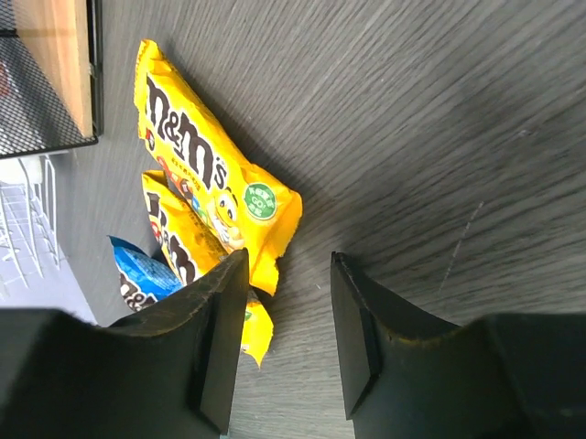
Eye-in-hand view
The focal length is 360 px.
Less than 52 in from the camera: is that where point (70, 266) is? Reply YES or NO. YES
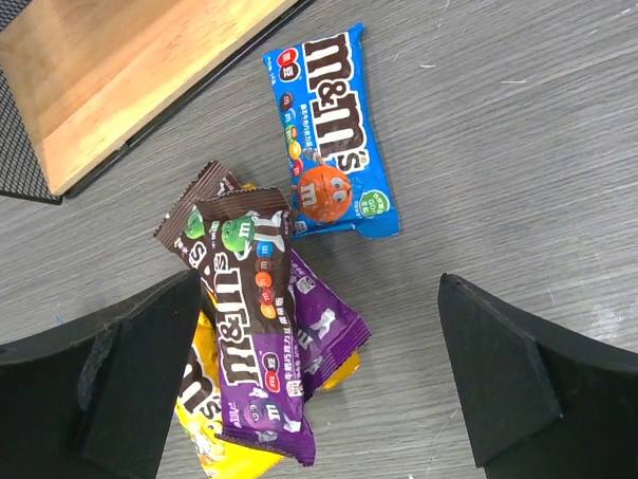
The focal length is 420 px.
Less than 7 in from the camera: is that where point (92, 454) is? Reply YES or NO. YES
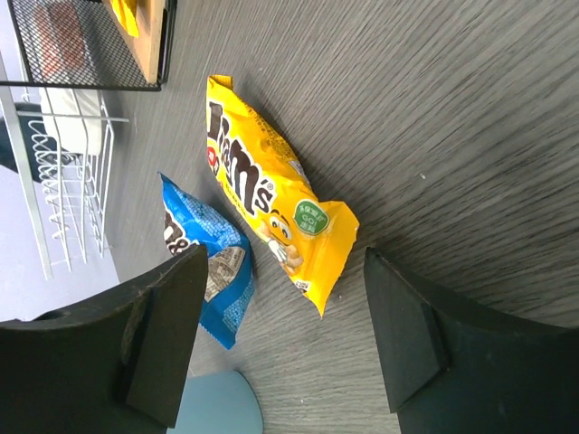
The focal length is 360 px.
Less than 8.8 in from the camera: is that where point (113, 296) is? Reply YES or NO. YES
